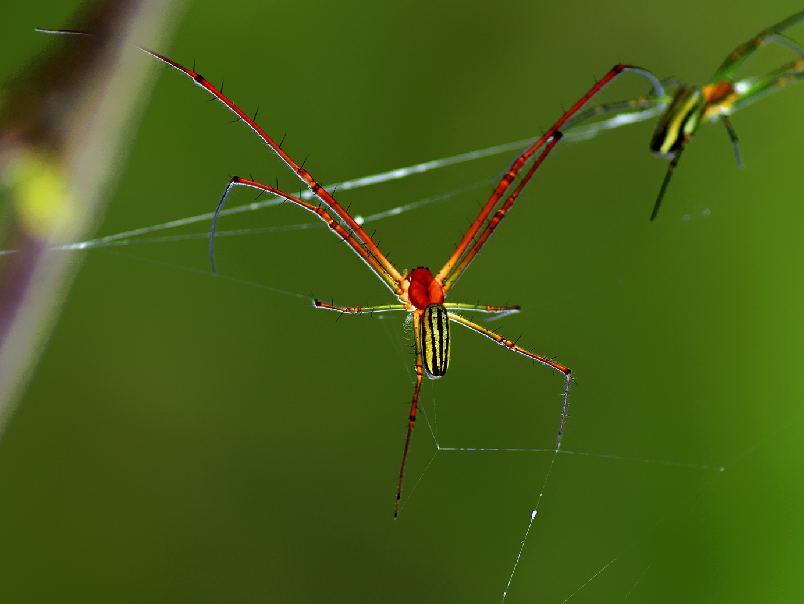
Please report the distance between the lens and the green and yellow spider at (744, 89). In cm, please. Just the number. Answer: 5.2
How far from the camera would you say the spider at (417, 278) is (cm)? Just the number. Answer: 4.9
